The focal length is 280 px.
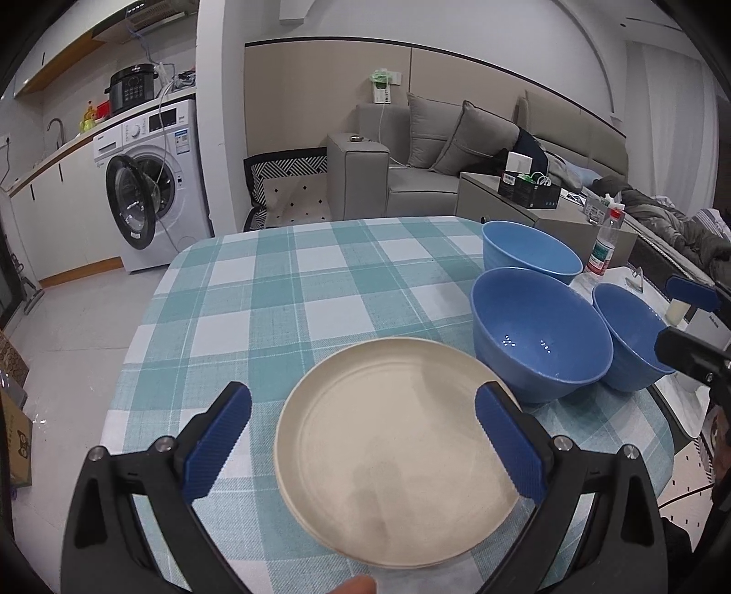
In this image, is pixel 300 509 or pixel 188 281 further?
pixel 188 281

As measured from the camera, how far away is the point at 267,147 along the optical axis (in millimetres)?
1522

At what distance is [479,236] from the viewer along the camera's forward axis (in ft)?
1.86

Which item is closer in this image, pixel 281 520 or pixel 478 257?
pixel 281 520

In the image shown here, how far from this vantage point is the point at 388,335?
13.01 inches

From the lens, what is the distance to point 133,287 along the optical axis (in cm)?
112.3

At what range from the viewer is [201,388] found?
254 millimetres

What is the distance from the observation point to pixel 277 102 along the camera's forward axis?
4.402ft

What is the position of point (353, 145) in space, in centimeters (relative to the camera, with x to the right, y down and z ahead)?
(-4.2, -66.7, 105.1)

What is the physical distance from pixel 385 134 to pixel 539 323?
1.58 meters

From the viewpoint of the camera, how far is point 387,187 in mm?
1094

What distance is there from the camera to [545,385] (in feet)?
0.59

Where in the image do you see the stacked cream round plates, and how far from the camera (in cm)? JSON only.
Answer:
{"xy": [392, 452], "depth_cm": 21.3}

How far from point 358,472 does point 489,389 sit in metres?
0.15

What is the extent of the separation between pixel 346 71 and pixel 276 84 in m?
0.43

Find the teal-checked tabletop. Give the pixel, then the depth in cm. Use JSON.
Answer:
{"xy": [273, 292], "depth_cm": 38.7}

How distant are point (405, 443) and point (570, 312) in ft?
0.77

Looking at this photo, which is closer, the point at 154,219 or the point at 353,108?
the point at 154,219

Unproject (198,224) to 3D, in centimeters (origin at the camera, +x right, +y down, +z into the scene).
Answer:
(-82.5, -39.4, 118.4)
